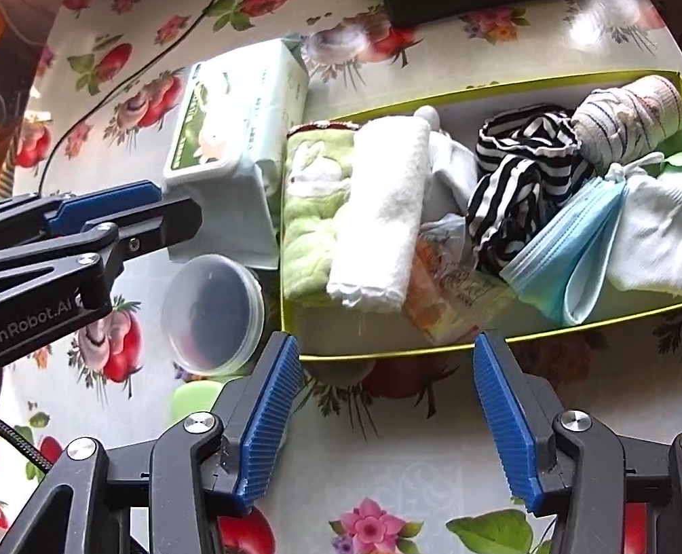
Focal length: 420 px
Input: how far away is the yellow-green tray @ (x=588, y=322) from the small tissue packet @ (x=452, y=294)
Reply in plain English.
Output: The small tissue packet @ (x=452, y=294) and the yellow-green tray @ (x=588, y=322) are 80 mm apart.
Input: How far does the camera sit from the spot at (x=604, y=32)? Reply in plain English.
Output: The distance between the lens and the spot at (x=604, y=32) is 244 mm.
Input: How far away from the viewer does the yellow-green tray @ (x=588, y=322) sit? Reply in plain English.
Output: The distance from the camera to the yellow-green tray @ (x=588, y=322) is 201 mm.
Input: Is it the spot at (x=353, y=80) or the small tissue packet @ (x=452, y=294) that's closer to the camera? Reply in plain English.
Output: Looking at the spot at (x=353, y=80) and the small tissue packet @ (x=452, y=294), the camera sits closer to the small tissue packet @ (x=452, y=294).
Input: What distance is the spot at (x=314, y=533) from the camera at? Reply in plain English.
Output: The distance from the camera to the spot at (x=314, y=533) is 242 mm.
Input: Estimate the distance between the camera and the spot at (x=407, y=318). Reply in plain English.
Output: The spot at (x=407, y=318) has a depth from the camera of 228 mm.
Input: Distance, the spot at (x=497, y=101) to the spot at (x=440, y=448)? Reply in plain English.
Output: The spot at (x=497, y=101) and the spot at (x=440, y=448) are 220 mm apart.
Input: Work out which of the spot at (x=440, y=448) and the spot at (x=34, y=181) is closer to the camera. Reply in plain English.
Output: Looking at the spot at (x=440, y=448) and the spot at (x=34, y=181), the camera sits closer to the spot at (x=440, y=448).
